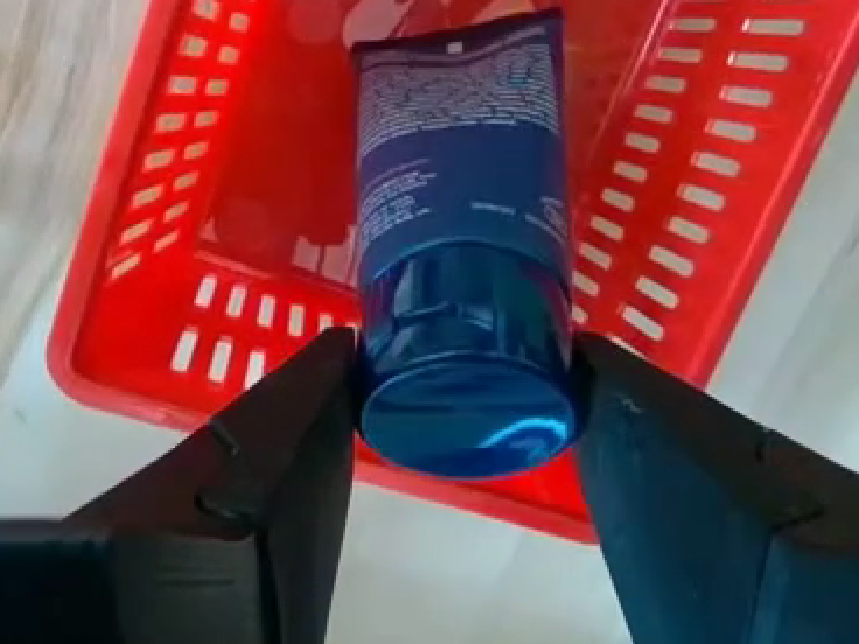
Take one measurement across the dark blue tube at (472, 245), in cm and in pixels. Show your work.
Physical span ≈ 2.6 cm
Edge pixels: (357, 249), (564, 243)
Apparent span = sqrt((564 - 357)^2 + (249 - 243)^2) = 207 px
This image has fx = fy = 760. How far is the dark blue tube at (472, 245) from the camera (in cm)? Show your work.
Depth = focal length * physical span / apparent span = 760 * 2.6 / 207 = 9.5 cm
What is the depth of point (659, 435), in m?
0.07
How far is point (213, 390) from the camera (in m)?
0.14
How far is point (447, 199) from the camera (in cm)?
9.4
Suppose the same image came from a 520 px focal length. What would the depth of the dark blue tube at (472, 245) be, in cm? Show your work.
Depth = focal length * physical span / apparent span = 520 * 2.6 / 207 = 6.5 cm
